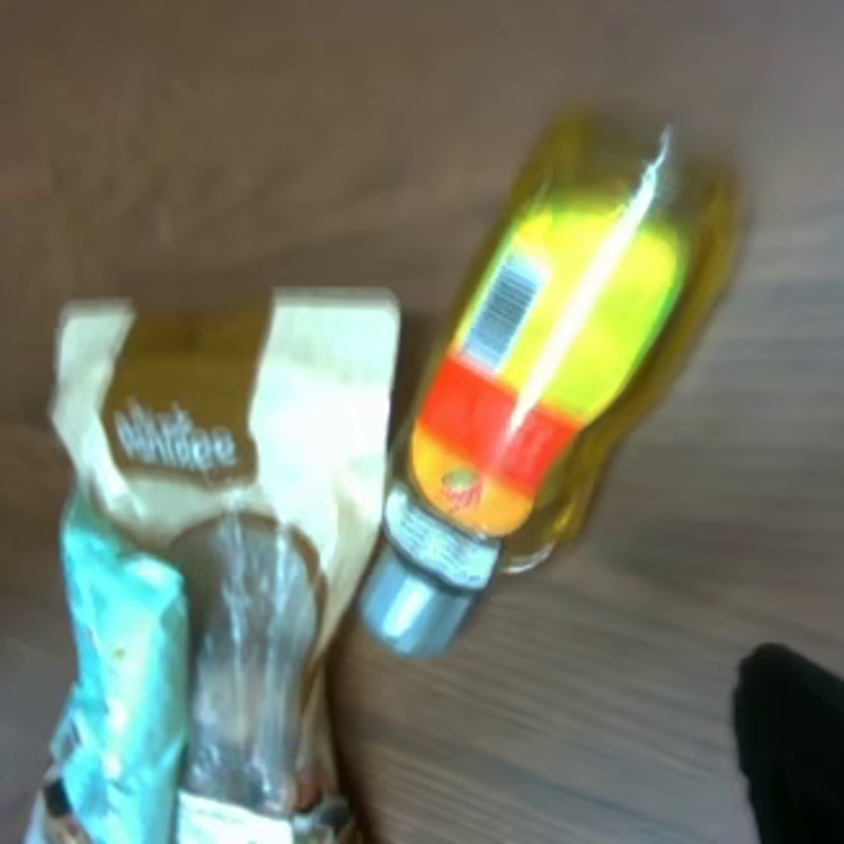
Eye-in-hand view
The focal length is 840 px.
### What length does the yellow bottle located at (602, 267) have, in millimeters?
It's about 182 millimeters long.

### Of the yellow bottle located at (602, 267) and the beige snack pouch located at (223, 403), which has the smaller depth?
The yellow bottle is nearer.

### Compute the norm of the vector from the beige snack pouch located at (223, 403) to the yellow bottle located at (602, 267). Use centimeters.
About 12.8 centimeters, straight-line.

